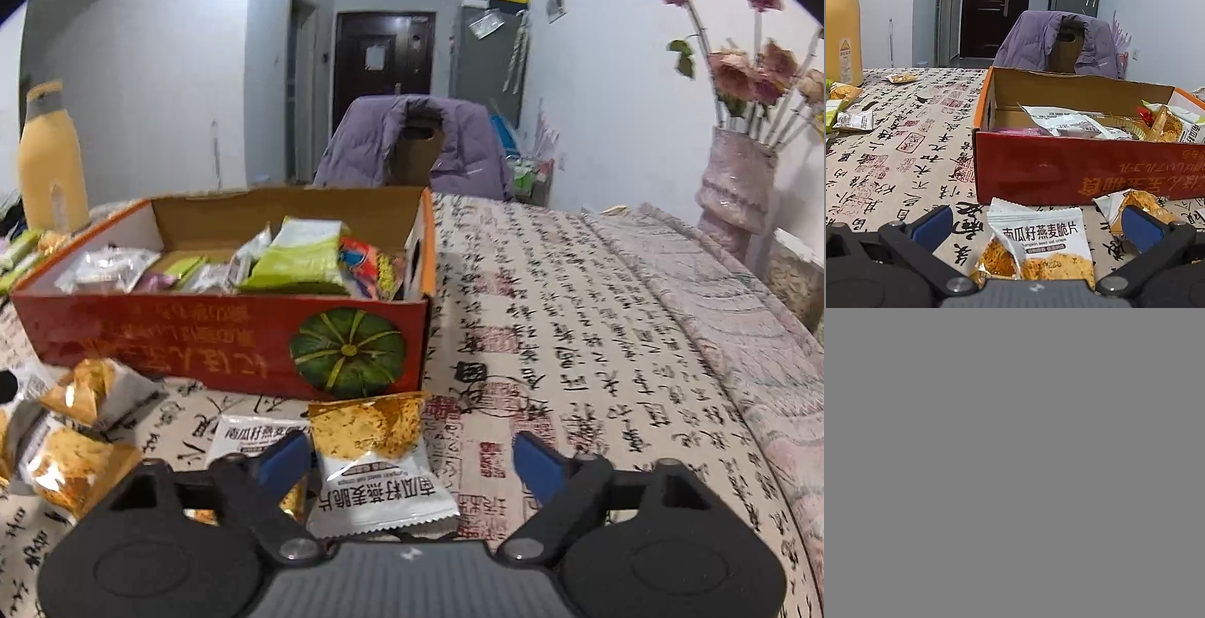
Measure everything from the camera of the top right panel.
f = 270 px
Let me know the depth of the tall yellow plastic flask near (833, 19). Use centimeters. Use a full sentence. From the viewpoint of this photo, the tall yellow plastic flask near (833, 19) is 38.6 centimeters away.
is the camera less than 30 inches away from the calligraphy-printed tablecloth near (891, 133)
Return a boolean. True
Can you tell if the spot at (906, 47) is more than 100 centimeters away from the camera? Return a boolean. True
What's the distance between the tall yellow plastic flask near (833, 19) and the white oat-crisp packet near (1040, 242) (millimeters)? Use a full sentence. Measured point to point, the tall yellow plastic flask near (833, 19) and the white oat-crisp packet near (1040, 242) are 549 millimeters apart.
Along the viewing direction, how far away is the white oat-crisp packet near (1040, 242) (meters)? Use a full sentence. Seen from the camera, the white oat-crisp packet near (1040, 242) lies at a depth of 0.156 meters.
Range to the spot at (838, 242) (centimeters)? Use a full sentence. The depth of the spot at (838, 242) is 7.9 centimeters.
